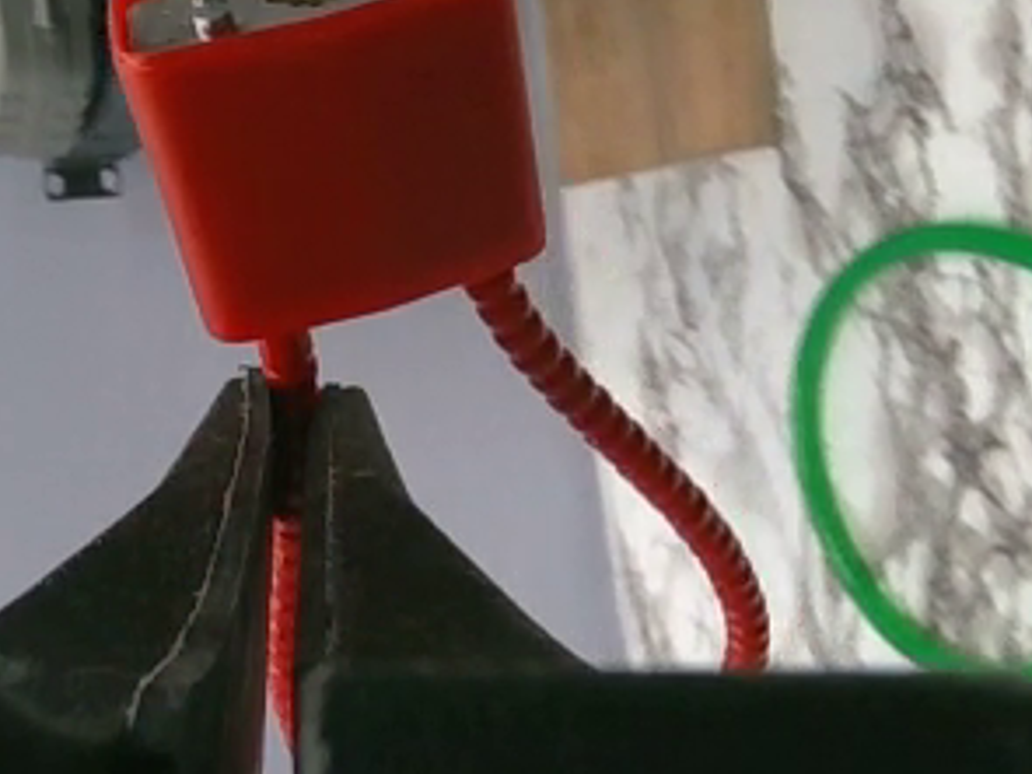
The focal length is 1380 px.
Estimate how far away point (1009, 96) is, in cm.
50.8
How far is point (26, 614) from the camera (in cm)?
8.6
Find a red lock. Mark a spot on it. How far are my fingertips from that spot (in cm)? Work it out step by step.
Where the fingertips would meet: at (300, 424), depth ≈ 14.9 cm
Red lock: at (323, 78), depth ≈ 11.2 cm
Ahead = object depth - fingertip depth = 11.2 - 14.9 = -3.7 cm
Right of the fingertips ≈ 0.3 cm
Down from the fingertips ≈ -3.3 cm
Distance = √(ahead² + right² + down²) = √((-3.7)² + 0.3² + (-3.3)²) = 5.0 cm
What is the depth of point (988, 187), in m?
0.52
